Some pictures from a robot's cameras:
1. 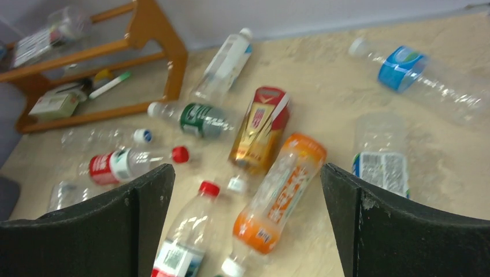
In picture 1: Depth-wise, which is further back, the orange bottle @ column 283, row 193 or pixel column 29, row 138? Pixel column 29, row 138
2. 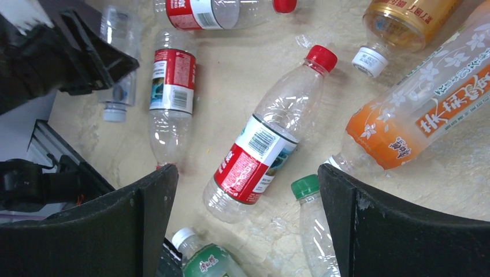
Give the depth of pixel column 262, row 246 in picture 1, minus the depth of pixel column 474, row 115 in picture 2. 0.089m
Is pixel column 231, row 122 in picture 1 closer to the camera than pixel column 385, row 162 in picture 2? Nope
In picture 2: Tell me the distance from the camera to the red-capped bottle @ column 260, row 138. 0.268m
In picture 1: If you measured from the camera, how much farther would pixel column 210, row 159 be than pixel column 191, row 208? 0.091m
